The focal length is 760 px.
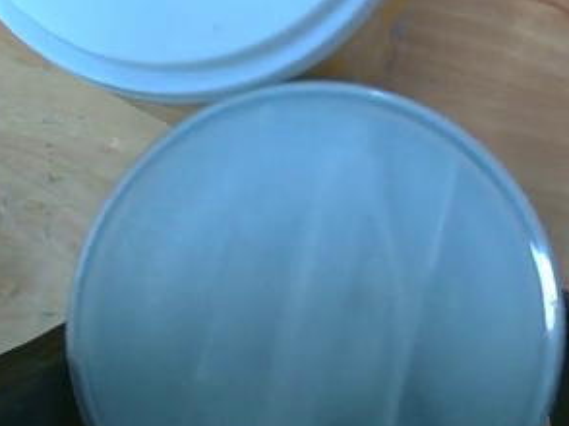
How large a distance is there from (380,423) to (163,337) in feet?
0.101

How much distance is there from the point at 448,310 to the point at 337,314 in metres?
0.015

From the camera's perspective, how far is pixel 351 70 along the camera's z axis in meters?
0.125

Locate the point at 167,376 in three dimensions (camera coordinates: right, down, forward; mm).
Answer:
(-15, 22, 103)

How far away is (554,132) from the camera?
0.545ft

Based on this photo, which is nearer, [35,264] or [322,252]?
[322,252]

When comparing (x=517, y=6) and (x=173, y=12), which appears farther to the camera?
(x=517, y=6)

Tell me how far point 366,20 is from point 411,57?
68 mm

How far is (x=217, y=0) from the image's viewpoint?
0.326 feet

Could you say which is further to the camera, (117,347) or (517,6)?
(517,6)

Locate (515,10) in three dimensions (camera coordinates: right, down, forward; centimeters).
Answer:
(5.3, -4.7, 16.8)

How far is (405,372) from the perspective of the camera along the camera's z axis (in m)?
0.097

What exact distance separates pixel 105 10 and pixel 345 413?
6.1cm

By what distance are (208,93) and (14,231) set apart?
96 mm

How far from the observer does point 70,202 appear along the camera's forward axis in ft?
0.591

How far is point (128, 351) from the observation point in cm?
10.4

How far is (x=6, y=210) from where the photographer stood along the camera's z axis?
18.2 cm

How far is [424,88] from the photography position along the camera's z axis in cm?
17.0

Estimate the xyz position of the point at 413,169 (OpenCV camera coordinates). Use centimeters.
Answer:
(1.7, -0.6, 9.9)

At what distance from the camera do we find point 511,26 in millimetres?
168
